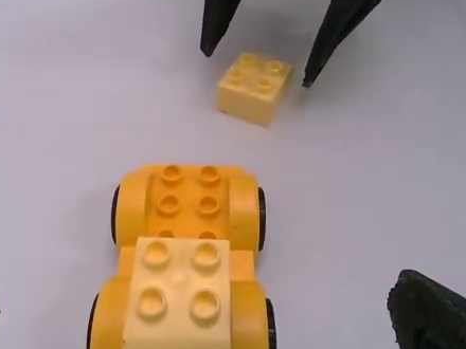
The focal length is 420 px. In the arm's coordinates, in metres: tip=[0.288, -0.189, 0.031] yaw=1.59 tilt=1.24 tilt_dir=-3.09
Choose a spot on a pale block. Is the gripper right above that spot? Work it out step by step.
Pale block: pixel (178, 340)
Spot straight below the gripper: (200, 345)
Error right in the image ≈ -0.006 m
Error up in the image ≈ 0.001 m
Image right, in the arm's axes = (cos(yaw), sin(yaw)) = (cos(1.59), sin(1.59)) = (-0.019, 1.000)
Image up, in the arm's axes = (-sin(yaw), cos(yaw)) = (-1.000, -0.019)
Move = error right · image right + error up · image up = -0.006 · (-0.019, 1.000) + 0.001 · (-1.000, -0.019) = (-0.001, -0.006) m
New position = tip + move = (0.288, -0.189) + (-0.001, -0.006) = (0.287, -0.195) m
Distance to move = √((-0.001)² + (-0.006)²) = 0.006 m
Lined up (within 0.02 m)? 0.006 < 0.02, so yes
